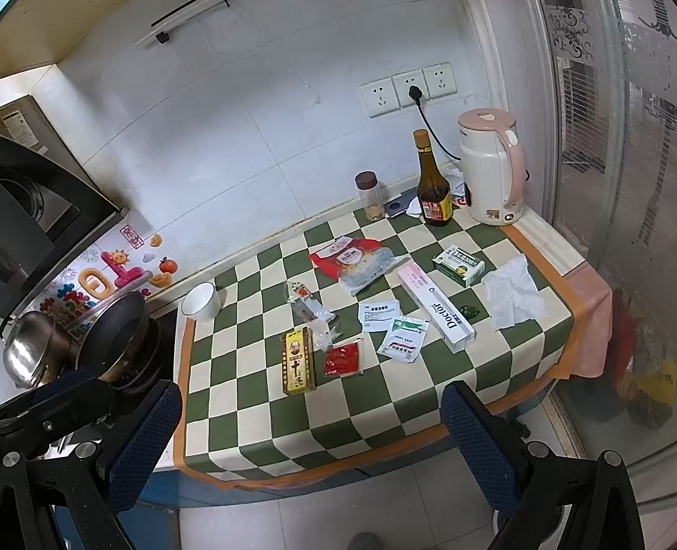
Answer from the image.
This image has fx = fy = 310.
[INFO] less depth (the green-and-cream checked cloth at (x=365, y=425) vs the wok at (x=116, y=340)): the green-and-cream checked cloth
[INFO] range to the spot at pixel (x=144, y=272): 81.8 cm
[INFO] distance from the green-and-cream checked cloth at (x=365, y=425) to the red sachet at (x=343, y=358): 13.0 cm
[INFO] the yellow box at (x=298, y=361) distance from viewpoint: 58.3 cm
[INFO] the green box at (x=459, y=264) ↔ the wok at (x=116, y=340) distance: 96.8 cm
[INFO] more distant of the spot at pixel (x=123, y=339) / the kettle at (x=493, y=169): the spot at pixel (x=123, y=339)
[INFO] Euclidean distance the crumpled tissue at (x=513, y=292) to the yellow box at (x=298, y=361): 43.7 cm
